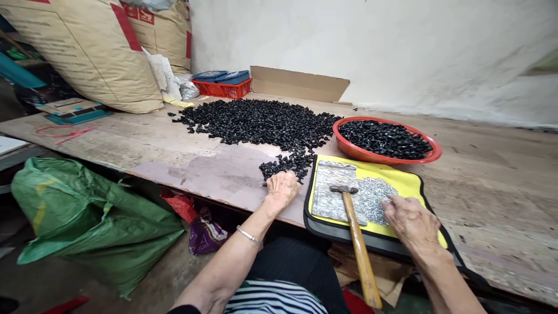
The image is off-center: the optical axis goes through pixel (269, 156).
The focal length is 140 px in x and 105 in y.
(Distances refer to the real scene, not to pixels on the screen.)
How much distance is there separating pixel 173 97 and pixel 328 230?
43.37 inches

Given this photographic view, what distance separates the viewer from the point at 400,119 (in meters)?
0.771

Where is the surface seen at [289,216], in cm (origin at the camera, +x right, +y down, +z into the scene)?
(4.7, 18.3, 31.6)

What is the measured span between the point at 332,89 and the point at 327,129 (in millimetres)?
464

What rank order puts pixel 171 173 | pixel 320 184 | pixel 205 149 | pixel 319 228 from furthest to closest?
pixel 205 149 > pixel 171 173 > pixel 320 184 > pixel 319 228

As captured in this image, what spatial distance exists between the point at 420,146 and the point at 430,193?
0.180m

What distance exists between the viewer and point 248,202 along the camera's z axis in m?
0.343

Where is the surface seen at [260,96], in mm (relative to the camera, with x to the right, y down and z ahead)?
(-52, -527, 915)

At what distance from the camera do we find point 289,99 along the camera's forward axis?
899 millimetres

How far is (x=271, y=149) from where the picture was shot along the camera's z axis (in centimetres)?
50.5

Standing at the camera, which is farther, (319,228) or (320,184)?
(320,184)

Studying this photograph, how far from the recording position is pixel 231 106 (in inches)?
29.84

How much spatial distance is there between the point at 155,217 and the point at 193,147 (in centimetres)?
57.9

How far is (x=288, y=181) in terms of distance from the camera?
308mm

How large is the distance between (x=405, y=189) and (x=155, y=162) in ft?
2.497

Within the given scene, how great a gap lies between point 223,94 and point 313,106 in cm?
57.1

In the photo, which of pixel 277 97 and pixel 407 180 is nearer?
pixel 407 180

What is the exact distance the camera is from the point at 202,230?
71.9 cm

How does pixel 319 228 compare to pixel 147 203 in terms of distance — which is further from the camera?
pixel 147 203

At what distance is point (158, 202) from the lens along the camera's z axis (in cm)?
76.9

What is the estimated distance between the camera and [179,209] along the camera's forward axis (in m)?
0.504

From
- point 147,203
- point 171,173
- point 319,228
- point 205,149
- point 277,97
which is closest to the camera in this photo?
point 319,228

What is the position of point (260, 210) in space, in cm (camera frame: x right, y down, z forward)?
(-1.5, 14.5, 27.6)
